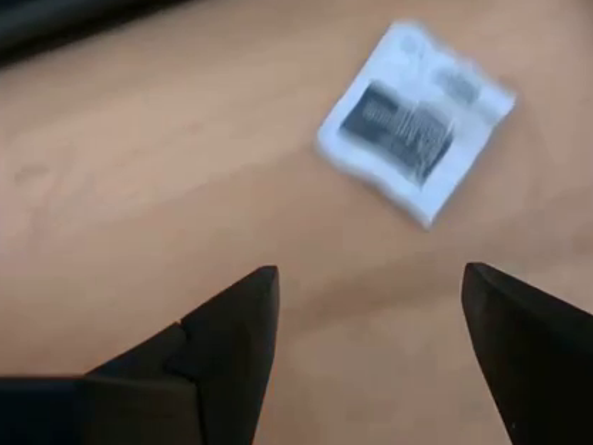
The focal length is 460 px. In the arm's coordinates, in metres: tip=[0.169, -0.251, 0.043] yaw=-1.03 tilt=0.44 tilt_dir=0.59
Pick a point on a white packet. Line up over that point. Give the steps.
White packet: pixel (415, 115)
Going straight down, the gripper lands at: (357, 268)
Offset right in the picture ≈ 0.020 m
Offset up in the picture ≈ 0.053 m
Picture right, in the arm's axes = (cos(yaw), sin(yaw)) = (cos(-1.03), sin(-1.03)) = (0.515, -0.857)
Picture up, in the arm's axes = (-sin(yaw), cos(yaw)) = (0.857, 0.515)
Move = offset right × picture right + offset up × picture up = 0.020 × (0.515, -0.857) + 0.053 × (0.857, 0.515) = (0.056, 0.010) m
New position = tip + move = (0.169, -0.251) + (0.056, 0.010) = (0.225, -0.241) m
Distance to move = √(0.056² + 0.010²) = 0.057 m
Lined up before moving (within 0.02 m)? 0.057 ≥ 0.02, so no
